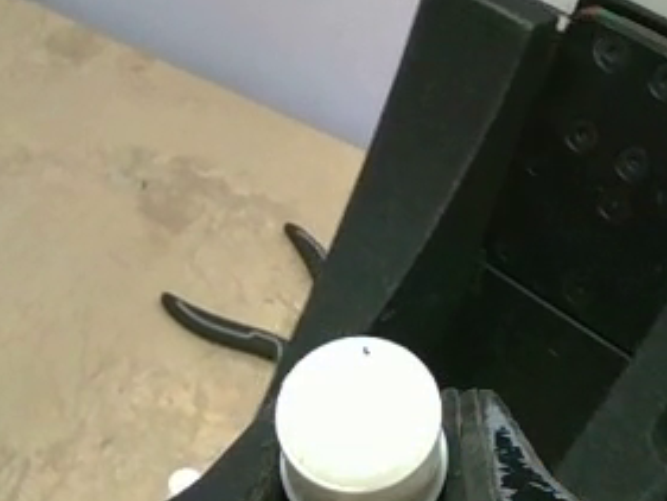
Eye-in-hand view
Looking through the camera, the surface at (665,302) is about 0.156 m away.
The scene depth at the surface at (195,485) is 0.110 m.
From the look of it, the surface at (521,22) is 0.154 m from the camera.
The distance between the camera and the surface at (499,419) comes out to 0.134 m.
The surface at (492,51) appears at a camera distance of 0.157 m.
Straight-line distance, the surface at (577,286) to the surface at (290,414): 0.074 m.
